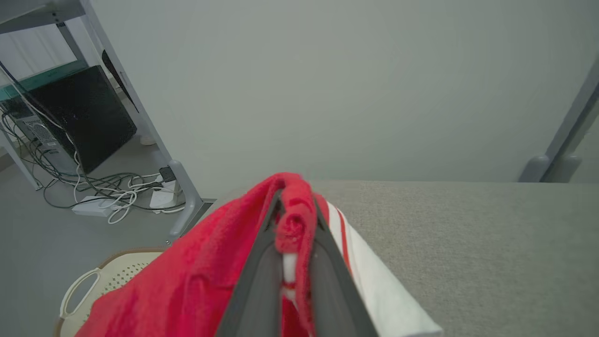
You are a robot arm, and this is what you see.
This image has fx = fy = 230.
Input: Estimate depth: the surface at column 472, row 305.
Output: Its depth is about 17.3 cm.
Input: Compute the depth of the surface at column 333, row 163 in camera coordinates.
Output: 59.3 cm or so.
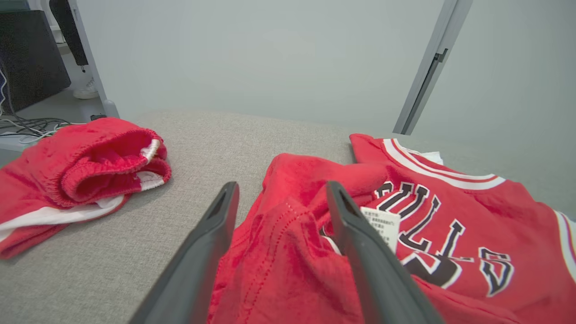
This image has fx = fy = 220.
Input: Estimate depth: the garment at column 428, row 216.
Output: Its depth is about 19.9 cm.
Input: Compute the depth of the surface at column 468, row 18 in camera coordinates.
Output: 52.1 cm or so.
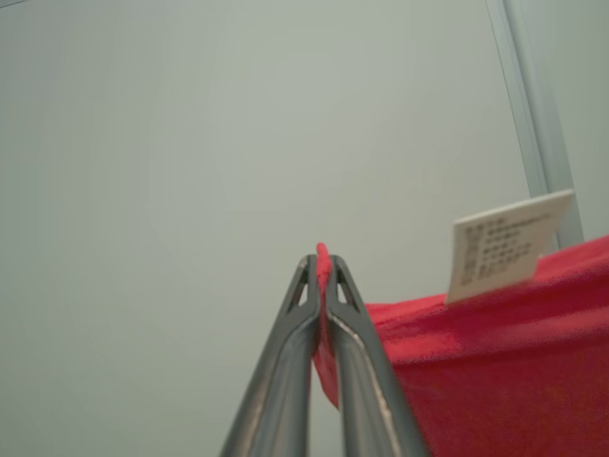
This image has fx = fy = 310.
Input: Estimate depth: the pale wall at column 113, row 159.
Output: Its depth is about 46.2 cm.
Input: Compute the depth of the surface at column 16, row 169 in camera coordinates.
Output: 46.6 cm or so.
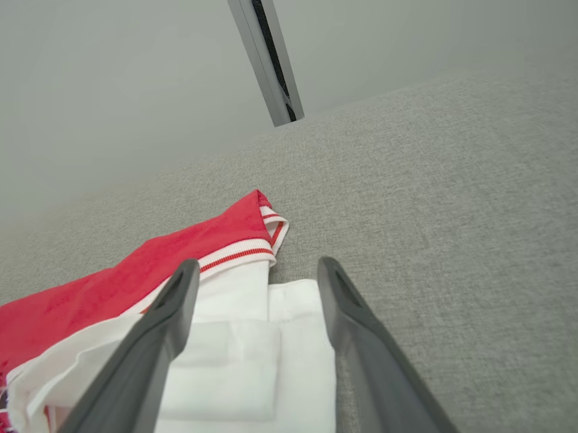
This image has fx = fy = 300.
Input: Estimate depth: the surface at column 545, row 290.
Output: Its depth is about 12.5 cm.
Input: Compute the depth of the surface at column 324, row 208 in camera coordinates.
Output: 19.6 cm or so.
